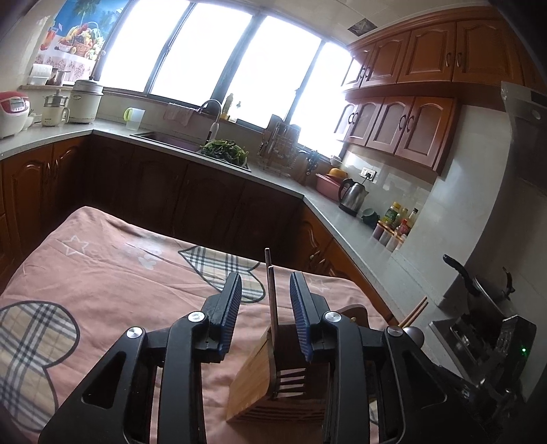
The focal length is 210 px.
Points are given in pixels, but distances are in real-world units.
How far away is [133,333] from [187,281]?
1.035 ft

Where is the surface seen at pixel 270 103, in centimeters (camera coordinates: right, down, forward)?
(6.8, -108.4, 168.1)

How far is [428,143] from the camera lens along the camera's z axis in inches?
28.99

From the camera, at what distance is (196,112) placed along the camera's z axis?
1.43 metres

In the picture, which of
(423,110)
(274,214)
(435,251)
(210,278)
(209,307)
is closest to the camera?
(209,307)

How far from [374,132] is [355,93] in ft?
1.55

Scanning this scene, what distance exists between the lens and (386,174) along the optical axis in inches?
52.78

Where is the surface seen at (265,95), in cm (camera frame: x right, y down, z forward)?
(1.9, -115.0, 164.4)

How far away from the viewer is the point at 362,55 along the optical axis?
119.8cm

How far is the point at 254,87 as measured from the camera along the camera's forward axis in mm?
1599

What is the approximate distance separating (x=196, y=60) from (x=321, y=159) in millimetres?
1471

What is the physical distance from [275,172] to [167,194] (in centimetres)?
82.5

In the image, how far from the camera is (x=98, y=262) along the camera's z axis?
287mm

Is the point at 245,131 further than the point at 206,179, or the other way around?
the point at 245,131

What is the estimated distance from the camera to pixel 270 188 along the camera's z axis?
1235mm

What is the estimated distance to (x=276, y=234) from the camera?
1.37 meters

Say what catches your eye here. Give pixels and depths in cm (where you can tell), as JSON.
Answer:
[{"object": "light wooden utensil holder", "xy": [254, 372], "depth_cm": 16.0}, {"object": "spoon bowl", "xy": [412, 333]}, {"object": "pink cloth", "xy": [112, 273], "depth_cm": 28.6}]

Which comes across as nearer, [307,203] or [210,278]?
[210,278]
